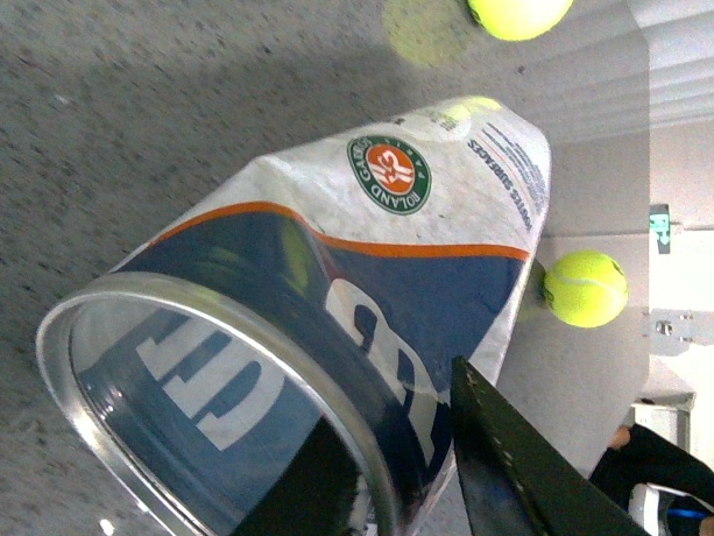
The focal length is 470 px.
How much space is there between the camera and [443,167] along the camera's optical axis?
0.145m

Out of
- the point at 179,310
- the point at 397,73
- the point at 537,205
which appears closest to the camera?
the point at 179,310

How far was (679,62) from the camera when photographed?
910 millimetres

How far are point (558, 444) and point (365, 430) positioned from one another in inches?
17.46

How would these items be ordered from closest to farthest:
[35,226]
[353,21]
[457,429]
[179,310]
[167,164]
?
[179,310] < [457,429] < [35,226] < [167,164] < [353,21]

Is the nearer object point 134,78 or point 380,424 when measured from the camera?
point 380,424

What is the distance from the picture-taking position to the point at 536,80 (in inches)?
15.81

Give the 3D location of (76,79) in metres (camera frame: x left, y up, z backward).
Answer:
(0.072, 0.048, -0.121)

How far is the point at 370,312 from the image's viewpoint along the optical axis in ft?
0.308

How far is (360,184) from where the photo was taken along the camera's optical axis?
0.118 metres

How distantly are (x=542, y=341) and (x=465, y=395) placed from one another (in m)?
0.359

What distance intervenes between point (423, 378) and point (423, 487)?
0.82 inches

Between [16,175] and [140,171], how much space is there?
3.0 cm

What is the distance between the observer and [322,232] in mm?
101

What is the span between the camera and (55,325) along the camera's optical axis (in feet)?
0.297

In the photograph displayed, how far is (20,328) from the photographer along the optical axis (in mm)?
110

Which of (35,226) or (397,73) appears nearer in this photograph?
(35,226)

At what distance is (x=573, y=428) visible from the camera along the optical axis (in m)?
0.489

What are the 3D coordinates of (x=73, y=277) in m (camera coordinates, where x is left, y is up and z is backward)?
(0.072, -0.003, -0.119)

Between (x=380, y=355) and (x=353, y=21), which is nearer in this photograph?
(x=380, y=355)

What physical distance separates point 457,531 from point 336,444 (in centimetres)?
24.8

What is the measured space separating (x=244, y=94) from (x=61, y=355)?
0.103 m

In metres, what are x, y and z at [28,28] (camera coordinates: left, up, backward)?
(0.079, 0.058, -0.113)
